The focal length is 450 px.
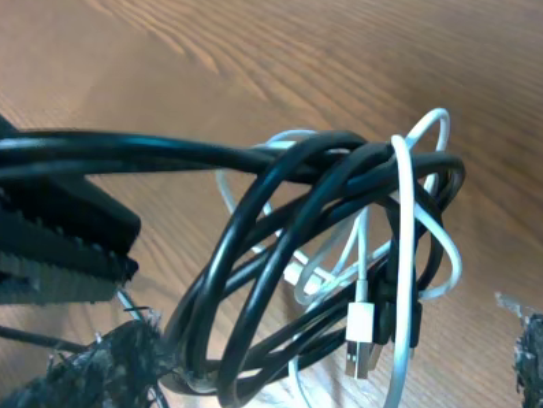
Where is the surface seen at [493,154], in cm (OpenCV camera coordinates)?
(16.3, -3.7, 30.9)

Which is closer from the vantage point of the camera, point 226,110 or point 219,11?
point 226,110

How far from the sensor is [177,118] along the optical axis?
18.27 inches

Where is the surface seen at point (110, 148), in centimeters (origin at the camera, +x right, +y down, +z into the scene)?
(-2.9, -1.0, 8.4)

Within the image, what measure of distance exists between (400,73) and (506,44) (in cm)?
8.8

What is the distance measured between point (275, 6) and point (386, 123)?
7.99 inches

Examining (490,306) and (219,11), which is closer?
(490,306)

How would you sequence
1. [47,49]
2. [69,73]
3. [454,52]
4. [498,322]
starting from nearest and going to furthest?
[498,322] < [454,52] < [69,73] < [47,49]

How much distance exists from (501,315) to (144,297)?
284mm

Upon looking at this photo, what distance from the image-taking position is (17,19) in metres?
0.689

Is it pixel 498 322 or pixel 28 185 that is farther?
pixel 498 322

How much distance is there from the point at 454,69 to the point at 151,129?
0.992 feet

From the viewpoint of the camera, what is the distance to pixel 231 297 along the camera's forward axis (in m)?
0.358

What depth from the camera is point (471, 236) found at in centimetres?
29.5

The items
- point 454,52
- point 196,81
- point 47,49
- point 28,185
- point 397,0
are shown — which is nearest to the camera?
point 28,185

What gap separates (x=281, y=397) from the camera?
311 mm

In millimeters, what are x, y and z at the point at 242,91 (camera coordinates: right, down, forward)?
(-27, -110, 440)

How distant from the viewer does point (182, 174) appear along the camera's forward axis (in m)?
0.431

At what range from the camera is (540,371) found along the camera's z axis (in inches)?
3.20

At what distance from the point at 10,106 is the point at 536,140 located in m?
0.606

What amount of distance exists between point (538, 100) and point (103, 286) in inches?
12.92

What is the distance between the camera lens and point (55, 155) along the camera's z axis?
0.285 feet

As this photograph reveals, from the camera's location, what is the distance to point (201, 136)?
17.33 inches
